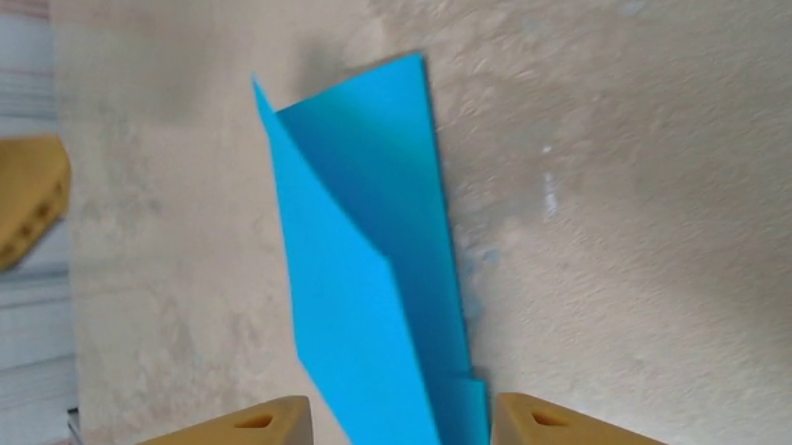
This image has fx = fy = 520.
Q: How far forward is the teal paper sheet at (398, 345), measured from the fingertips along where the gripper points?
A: ~2.1 inches
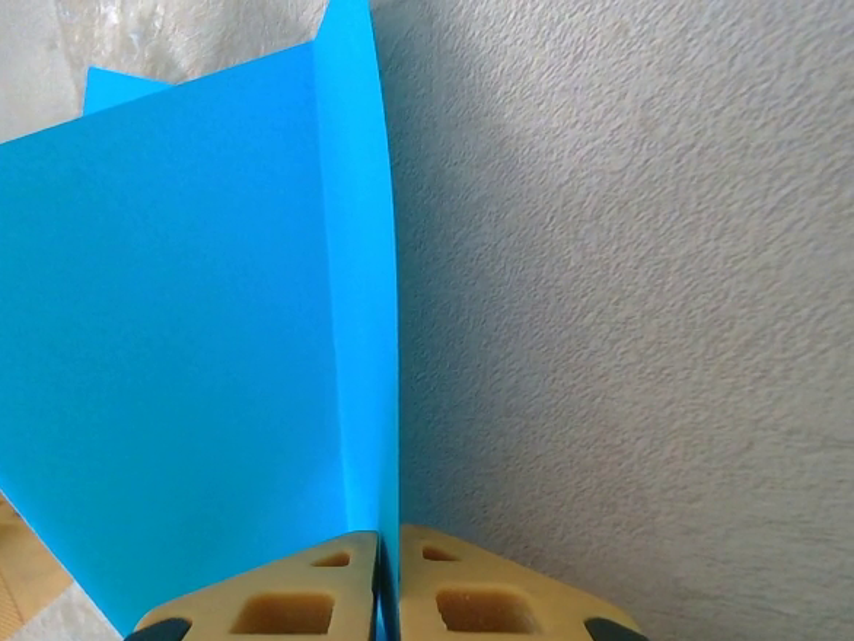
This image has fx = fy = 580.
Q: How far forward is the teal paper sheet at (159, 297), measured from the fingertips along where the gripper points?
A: ~1.0 inches
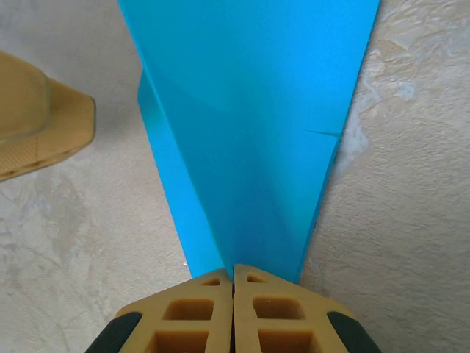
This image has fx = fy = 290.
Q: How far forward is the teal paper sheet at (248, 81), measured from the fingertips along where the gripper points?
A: ~1.4 inches
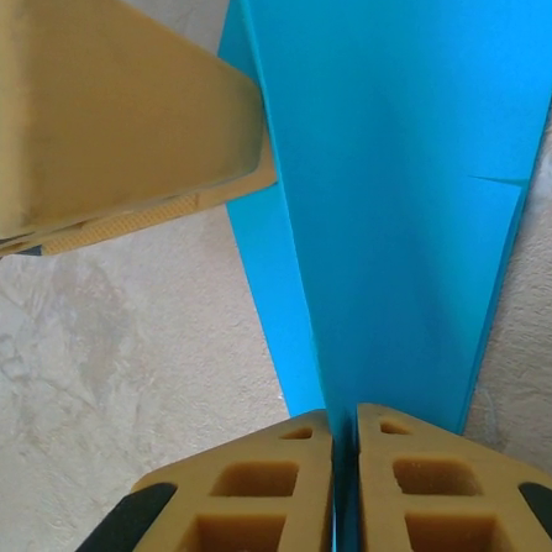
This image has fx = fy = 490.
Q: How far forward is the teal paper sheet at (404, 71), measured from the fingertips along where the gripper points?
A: ~1.3 inches
